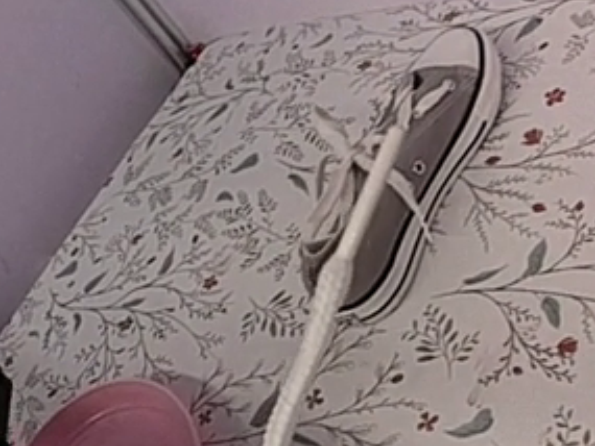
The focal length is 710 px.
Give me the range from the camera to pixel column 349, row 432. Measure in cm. The camera is 41.2 cm from pixel column 349, row 432.
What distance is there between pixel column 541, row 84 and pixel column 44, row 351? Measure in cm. Best guess: 49.8 cm.
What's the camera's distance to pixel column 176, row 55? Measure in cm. Looks like 92.2 cm.
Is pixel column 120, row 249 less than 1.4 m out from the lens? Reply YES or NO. YES
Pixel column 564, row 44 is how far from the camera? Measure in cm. Close to 51.5 cm.
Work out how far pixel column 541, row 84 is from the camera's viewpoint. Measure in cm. Close to 50.3 cm.
